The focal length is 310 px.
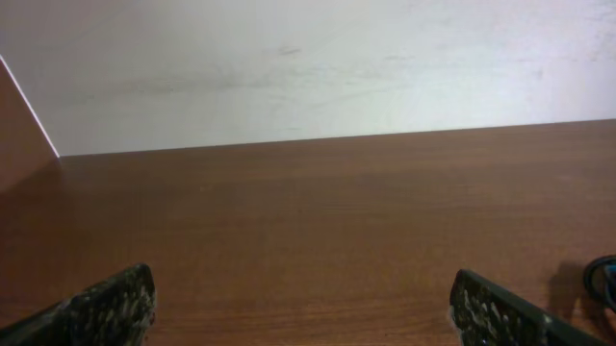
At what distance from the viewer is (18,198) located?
1.696ft

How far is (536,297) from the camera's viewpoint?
0.280 m

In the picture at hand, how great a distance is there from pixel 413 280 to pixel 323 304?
9.2 cm

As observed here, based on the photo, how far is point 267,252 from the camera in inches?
14.14

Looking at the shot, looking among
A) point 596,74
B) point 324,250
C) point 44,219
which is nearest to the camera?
point 324,250

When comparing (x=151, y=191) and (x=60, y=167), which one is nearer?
(x=151, y=191)

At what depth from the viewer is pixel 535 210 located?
384 mm

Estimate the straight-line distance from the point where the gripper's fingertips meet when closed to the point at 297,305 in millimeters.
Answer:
218

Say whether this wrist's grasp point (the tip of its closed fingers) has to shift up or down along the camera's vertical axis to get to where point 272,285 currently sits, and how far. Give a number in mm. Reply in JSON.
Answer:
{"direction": "down", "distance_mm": 80}

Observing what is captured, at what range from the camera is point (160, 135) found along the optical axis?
63.3 cm

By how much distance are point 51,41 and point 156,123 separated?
8.45 inches

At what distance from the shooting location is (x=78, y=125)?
62.5 centimetres

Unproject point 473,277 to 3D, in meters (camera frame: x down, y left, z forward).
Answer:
(0.029, -0.046, 0.087)

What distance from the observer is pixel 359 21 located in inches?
20.67

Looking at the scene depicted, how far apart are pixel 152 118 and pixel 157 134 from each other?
0.033 meters

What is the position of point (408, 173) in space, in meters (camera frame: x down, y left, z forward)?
(0.000, -0.155, 0.486)

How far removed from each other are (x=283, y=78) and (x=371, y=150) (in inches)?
8.17

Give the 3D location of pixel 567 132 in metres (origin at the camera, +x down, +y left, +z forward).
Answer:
(-0.076, -0.473, 0.565)

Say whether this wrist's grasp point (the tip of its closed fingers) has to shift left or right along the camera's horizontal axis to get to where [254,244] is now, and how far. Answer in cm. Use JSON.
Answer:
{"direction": "left", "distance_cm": 6.3}

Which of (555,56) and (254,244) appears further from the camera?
(555,56)

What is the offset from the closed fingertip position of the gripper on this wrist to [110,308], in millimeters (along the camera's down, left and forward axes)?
(-2, 46, -22)

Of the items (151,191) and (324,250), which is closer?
(324,250)

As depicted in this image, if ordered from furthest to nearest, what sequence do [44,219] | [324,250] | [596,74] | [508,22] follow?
[596,74] → [508,22] → [44,219] → [324,250]

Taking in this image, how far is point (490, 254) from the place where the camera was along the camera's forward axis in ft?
1.080

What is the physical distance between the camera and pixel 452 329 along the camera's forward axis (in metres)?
0.261

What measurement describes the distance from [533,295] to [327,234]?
8.24 inches

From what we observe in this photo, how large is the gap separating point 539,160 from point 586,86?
22.5 cm
